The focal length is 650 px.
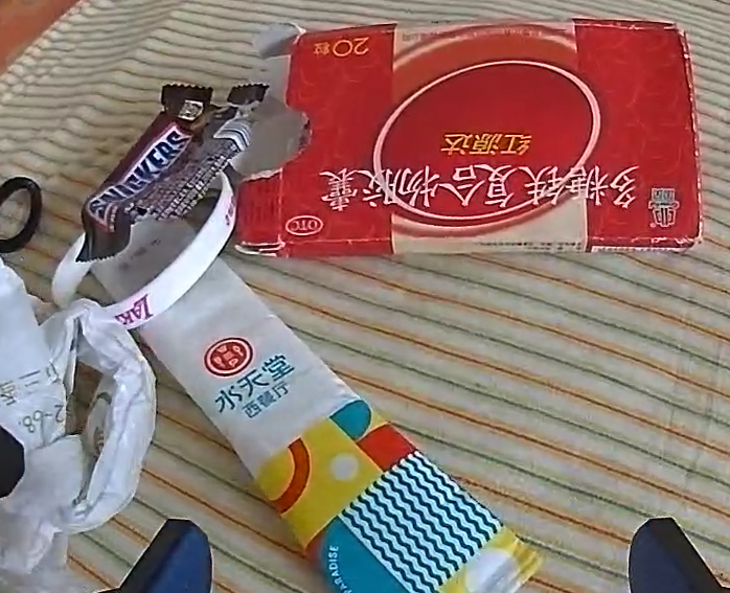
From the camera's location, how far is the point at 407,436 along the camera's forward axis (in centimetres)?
17.7

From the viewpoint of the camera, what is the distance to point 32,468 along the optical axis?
0.148m

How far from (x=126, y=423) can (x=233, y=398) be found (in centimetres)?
3.1

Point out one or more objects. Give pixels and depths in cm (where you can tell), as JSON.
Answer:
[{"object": "white band", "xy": [153, 278]}, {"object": "colourful sachet", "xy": [351, 466], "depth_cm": 15.9}, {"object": "red box", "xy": [487, 153], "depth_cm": 19.3}]

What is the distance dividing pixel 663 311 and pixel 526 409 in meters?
0.056

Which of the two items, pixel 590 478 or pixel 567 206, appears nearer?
pixel 590 478

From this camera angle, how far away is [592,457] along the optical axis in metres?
0.164

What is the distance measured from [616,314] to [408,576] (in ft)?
0.334

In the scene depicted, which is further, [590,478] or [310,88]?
[310,88]

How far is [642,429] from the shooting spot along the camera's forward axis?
0.166 metres

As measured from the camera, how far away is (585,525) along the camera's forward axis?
154mm

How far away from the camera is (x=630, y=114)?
0.606ft

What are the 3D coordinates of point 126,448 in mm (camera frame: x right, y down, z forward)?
(-64, 39, 160)

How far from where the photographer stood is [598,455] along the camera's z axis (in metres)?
0.164

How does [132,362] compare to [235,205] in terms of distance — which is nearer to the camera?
[132,362]

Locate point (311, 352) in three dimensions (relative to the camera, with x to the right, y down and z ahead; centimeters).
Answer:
(-1.6, 1.6, 18.7)

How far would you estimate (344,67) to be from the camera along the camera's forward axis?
205mm

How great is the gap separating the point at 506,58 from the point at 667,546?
0.157 metres
